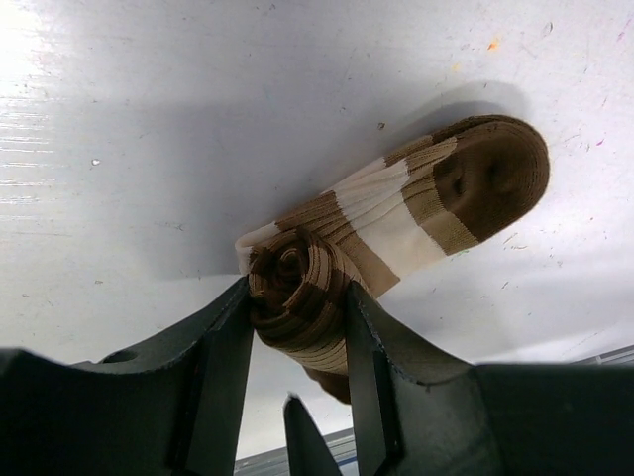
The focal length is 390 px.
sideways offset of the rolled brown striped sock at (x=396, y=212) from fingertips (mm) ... 38 to the right
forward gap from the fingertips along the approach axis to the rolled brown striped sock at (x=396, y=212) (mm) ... 26
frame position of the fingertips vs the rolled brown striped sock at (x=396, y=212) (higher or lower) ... lower
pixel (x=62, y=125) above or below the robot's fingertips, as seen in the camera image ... above
